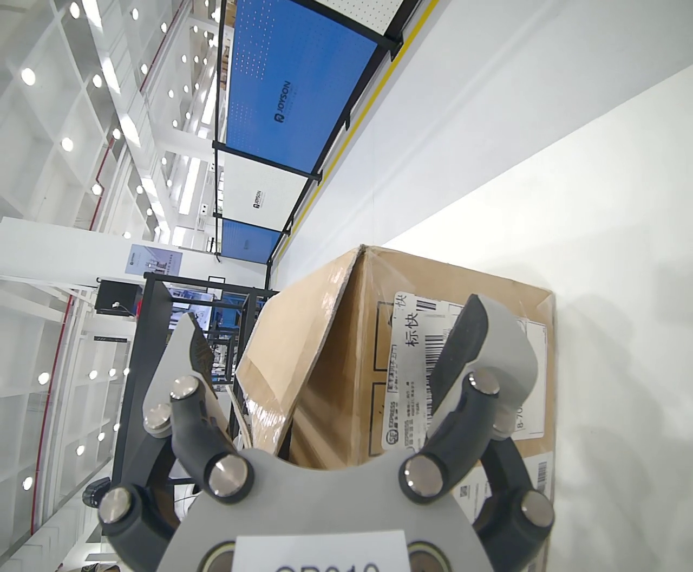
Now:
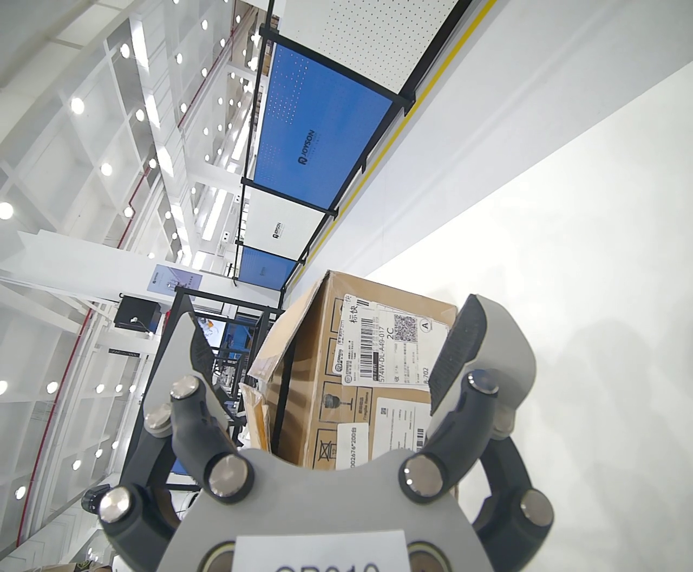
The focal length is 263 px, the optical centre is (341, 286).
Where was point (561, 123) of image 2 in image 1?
[578, 59]
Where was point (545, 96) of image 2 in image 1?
[557, 29]
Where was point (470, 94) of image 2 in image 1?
[467, 31]
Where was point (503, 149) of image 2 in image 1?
[509, 92]
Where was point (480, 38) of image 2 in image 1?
out of view
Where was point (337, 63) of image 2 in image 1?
[312, 0]
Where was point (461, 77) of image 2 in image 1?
[456, 12]
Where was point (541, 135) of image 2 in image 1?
[555, 74]
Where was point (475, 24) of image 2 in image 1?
out of view
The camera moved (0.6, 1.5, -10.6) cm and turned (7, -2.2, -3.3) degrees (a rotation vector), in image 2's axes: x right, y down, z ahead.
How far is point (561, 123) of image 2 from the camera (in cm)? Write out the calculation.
In image 1: (578, 59)
Lens distortion: too large to triangulate
Depth ≈ 79.7 cm
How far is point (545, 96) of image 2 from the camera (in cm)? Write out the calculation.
In image 1: (557, 29)
Lens distortion: too large to triangulate
Depth ≈ 87.4 cm
